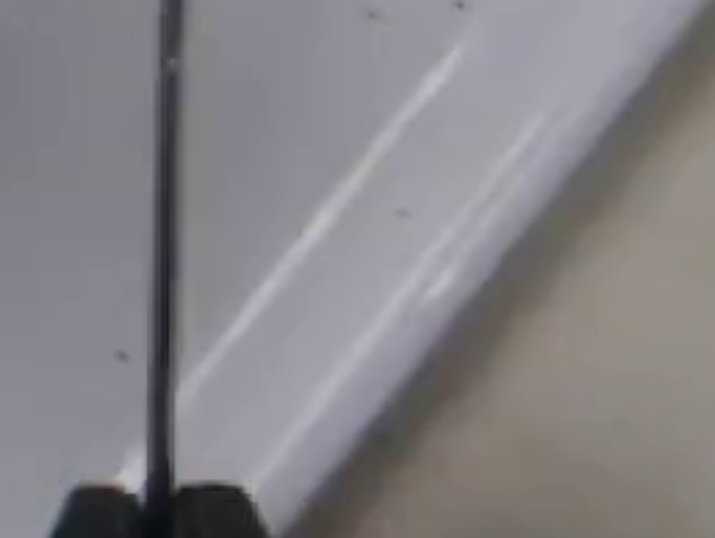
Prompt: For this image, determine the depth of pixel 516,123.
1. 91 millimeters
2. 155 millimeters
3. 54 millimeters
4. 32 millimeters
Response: 2.

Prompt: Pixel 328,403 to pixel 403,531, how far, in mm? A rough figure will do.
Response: 21 millimeters

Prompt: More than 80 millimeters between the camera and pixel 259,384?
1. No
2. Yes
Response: 2.

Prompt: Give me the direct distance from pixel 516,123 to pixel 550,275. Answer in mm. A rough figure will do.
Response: 20 millimeters

